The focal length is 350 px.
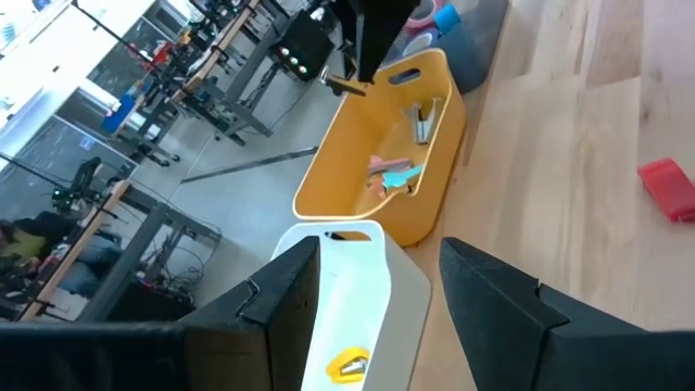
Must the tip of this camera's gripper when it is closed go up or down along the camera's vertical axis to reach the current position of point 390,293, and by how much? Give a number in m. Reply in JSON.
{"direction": "down", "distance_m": 0.050}

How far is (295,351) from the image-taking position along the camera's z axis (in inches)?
3.09

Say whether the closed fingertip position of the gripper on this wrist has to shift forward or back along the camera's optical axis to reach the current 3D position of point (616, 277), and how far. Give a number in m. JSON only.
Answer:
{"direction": "forward", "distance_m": 0.107}

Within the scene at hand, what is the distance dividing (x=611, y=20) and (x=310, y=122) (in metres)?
2.786

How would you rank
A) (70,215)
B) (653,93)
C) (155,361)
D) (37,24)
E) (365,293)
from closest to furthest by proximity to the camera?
1. (155,361)
2. (653,93)
3. (365,293)
4. (70,215)
5. (37,24)

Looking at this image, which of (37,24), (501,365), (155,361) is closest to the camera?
(155,361)

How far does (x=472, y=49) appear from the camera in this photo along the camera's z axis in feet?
1.281

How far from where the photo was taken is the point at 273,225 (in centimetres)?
243.6

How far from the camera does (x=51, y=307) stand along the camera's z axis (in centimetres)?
227.9

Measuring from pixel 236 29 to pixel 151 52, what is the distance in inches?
42.75

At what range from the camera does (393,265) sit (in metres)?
0.260

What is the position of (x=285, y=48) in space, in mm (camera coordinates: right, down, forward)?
(-618, -1435, 3349)

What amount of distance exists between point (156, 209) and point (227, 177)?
100.7cm

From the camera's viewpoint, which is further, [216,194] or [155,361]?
[216,194]

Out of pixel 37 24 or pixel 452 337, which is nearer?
pixel 452 337

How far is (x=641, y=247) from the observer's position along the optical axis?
0.216 m

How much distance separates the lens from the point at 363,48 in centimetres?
30.6

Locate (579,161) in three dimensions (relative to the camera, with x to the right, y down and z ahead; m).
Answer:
(0.180, -0.029, 0.274)

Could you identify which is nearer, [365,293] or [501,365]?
[501,365]

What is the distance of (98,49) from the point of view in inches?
143.17

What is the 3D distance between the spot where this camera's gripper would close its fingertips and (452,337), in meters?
0.192

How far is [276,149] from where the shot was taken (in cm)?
319.5

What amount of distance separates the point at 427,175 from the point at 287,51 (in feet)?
11.212

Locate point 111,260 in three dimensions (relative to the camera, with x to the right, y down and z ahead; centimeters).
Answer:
(-172.3, 44.6, 251.6)

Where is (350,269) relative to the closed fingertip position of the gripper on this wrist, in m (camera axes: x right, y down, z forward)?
(-0.010, 0.056, 0.262)

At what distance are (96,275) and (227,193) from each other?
127.1 centimetres

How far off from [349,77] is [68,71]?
4545mm
